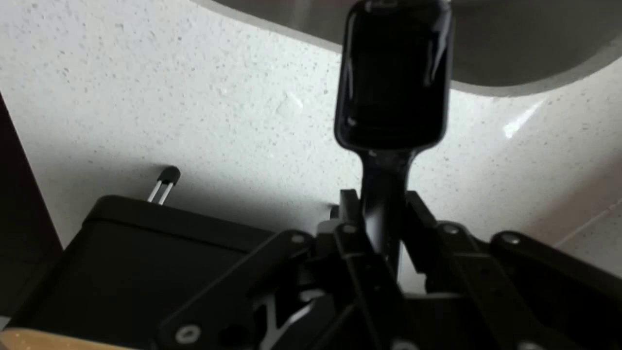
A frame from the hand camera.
distance between the black spoon seen at (395, 82) and point (337, 50) (cm): 17.1
camera depth of point (463, 268) (cm): 9.8
the black spoon seen at (395, 82) depth value (cm): 13.1
straight-line distance point (15, 169) to point (153, 136) (cm): 109.8
point (337, 50) vs point (180, 113) farther: point (180, 113)
point (15, 169) vs point (153, 136) farther: point (15, 169)
Euclidean distance point (180, 113) to point (463, 268) (cm): 30.9
